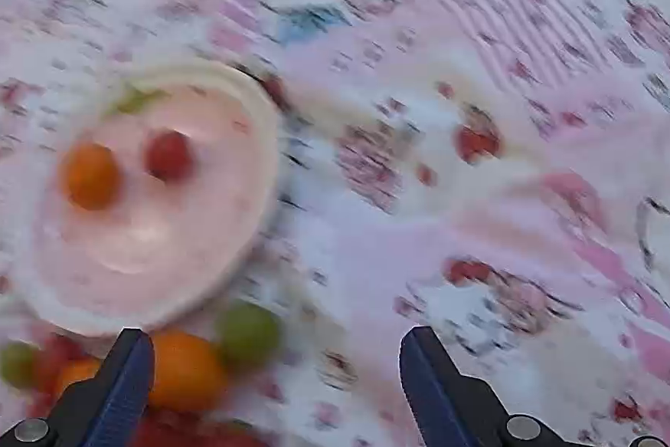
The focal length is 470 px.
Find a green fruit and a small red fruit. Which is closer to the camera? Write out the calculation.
Green fruit: at (250, 330), depth ~ 21.1 cm
Small red fruit: at (170, 157), depth ~ 28.5 cm
Comparison: 21.1 < 28.5
Closer: green fruit
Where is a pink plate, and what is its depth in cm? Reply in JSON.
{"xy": [132, 264], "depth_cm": 28.3}
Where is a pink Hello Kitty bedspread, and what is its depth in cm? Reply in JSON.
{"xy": [595, 129], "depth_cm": 20.3}
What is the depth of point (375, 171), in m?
0.255
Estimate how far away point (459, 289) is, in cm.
19.6
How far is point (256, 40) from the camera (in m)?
0.307
